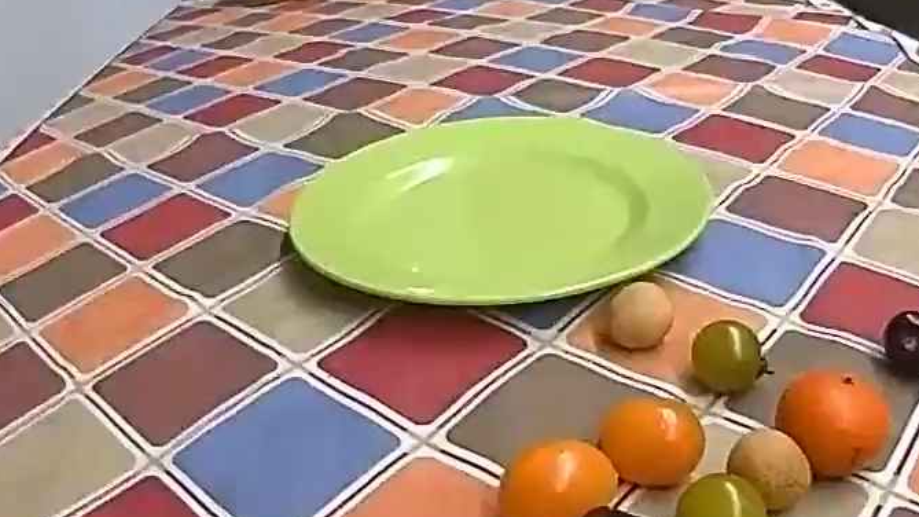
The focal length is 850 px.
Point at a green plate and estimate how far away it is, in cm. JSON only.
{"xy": [480, 208], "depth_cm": 45.7}
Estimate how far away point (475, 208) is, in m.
0.457
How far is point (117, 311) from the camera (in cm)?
39.8
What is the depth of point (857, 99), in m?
0.608
